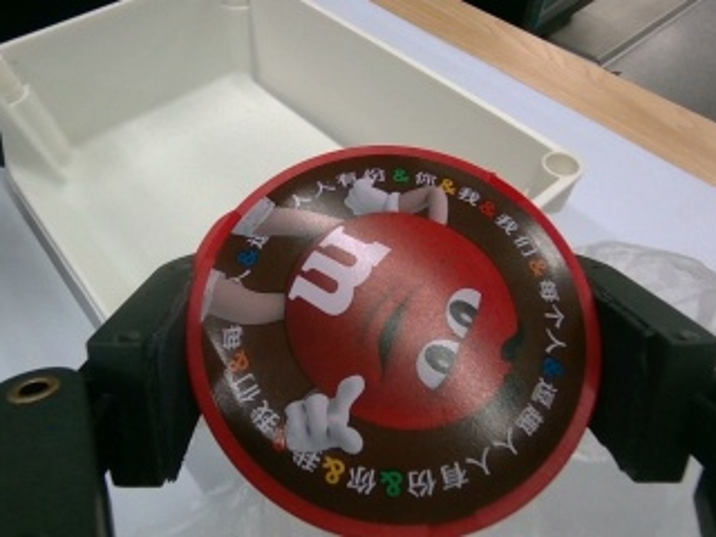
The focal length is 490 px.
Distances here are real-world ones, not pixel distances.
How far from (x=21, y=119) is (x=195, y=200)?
0.369 feet

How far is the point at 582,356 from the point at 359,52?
0.271 metres

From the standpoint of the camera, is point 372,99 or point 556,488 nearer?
point 556,488

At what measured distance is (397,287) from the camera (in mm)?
80

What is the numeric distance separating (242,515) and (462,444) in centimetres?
17.5

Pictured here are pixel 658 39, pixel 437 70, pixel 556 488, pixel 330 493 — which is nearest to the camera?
pixel 330 493

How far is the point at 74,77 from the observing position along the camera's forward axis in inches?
12.43

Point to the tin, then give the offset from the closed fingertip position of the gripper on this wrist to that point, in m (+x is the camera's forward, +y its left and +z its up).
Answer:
[394,336], offset (-0.035, 0.002, -0.004)

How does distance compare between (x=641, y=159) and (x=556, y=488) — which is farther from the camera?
(x=641, y=159)

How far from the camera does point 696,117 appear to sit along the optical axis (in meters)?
0.404

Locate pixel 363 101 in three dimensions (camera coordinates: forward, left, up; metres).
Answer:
(0.318, -0.004, 0.109)

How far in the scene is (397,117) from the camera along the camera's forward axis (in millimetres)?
301

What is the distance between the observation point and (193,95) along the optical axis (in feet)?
1.245

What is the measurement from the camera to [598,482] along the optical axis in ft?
0.713

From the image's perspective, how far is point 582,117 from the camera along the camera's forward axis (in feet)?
1.238

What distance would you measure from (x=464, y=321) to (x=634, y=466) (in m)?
0.033

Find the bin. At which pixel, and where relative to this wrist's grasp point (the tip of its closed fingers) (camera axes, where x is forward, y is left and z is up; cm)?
(285, 68), offset (25.2, 6.2, 15.7)

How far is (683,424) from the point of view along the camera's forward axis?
7.1 centimetres

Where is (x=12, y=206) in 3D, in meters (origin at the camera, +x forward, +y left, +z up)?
(0.322, 0.232, 0.041)
